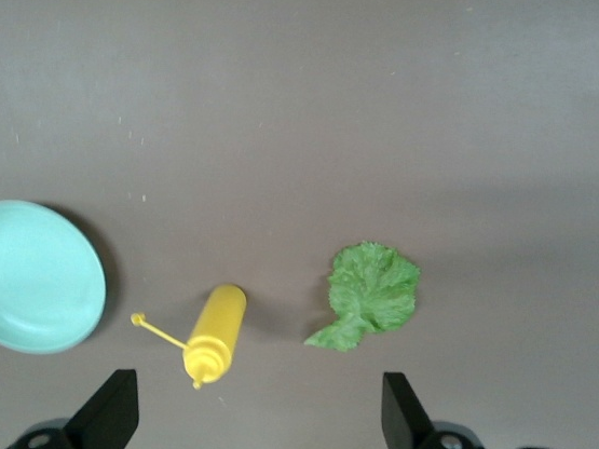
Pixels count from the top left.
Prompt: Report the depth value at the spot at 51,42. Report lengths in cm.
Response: Approximately 46.8 centimeters.

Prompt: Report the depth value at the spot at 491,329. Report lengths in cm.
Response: Approximately 54.4 centimeters.

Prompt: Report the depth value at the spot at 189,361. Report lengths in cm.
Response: Approximately 39.3 centimeters.

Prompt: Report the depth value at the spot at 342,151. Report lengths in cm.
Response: Approximately 49.3 centimeters.

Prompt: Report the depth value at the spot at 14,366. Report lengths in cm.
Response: Approximately 56.8 centimeters.

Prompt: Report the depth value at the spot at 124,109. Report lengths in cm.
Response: Approximately 48.4 centimeters.

